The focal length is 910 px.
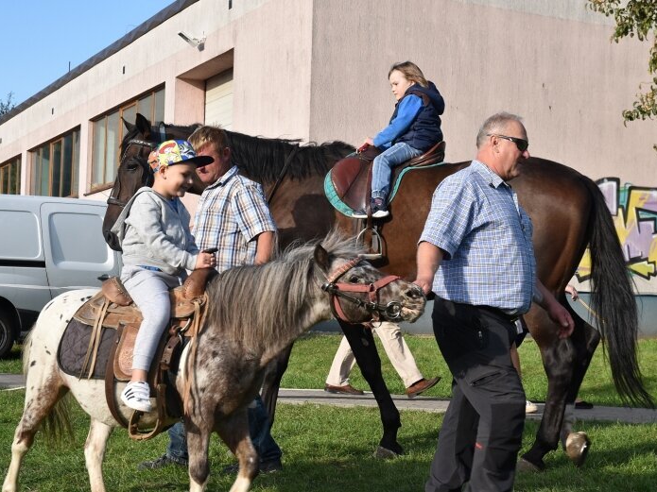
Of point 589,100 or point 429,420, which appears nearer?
point 429,420

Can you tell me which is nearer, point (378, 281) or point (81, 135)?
point (378, 281)

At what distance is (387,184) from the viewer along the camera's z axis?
7.04 m

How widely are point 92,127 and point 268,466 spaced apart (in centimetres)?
2191

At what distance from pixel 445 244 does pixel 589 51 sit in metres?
16.3

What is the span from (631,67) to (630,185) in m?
2.56

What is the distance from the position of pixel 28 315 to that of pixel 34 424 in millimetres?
8854

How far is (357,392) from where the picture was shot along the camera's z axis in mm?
10121

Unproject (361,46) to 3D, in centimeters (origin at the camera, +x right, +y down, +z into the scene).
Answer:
(61, -370, 1685)

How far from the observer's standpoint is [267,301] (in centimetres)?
446

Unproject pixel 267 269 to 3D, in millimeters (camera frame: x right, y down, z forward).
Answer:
(-303, 119, 4552)

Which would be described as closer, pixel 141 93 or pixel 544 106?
pixel 544 106

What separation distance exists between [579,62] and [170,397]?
16435mm

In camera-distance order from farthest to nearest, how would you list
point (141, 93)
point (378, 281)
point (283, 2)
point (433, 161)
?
point (141, 93)
point (283, 2)
point (433, 161)
point (378, 281)

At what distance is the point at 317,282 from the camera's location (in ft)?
14.5

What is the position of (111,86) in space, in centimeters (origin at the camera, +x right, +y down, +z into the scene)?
(-598, -439, 2493)

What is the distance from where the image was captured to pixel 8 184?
35976 millimetres

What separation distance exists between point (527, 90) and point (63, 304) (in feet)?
48.7

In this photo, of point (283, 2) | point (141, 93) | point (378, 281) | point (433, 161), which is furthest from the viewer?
point (141, 93)

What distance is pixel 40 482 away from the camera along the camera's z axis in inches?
232

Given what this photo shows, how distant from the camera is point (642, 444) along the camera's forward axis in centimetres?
702

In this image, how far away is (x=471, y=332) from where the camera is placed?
441cm

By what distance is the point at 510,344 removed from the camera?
14.8 ft
